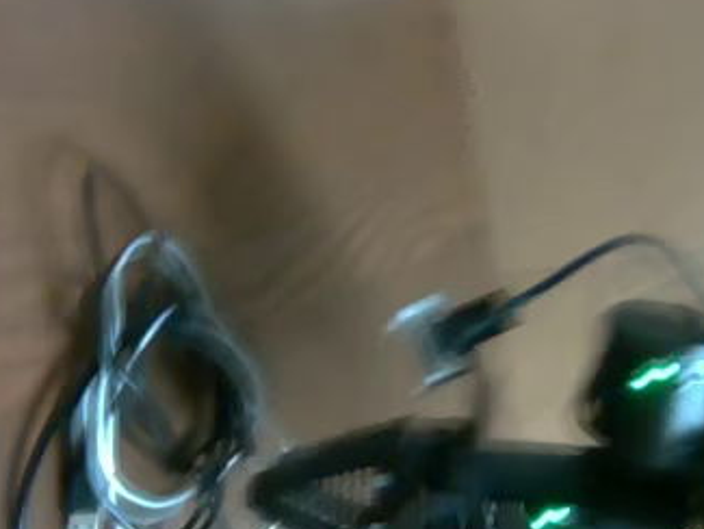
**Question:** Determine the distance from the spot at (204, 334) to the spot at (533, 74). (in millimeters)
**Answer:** 615

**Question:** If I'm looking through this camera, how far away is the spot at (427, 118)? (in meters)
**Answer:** 0.785

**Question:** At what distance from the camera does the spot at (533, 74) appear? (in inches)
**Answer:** 34.2

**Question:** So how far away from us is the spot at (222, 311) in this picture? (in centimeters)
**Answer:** 44.1

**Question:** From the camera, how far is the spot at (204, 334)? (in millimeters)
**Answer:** 417

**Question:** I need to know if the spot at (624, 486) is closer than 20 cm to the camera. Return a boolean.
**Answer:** False

